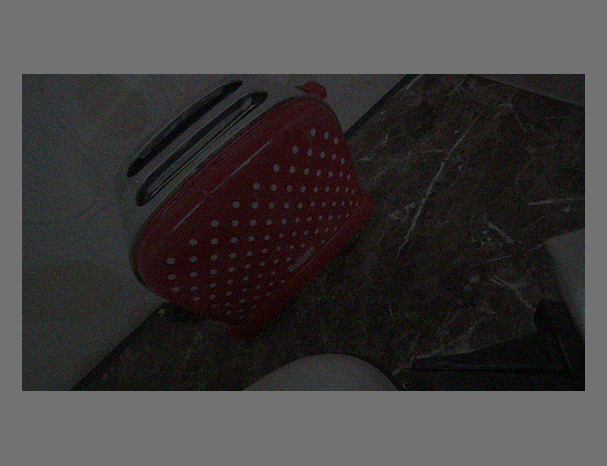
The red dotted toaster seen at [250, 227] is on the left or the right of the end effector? left
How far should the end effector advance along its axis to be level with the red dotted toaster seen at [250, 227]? 14.9 centimetres
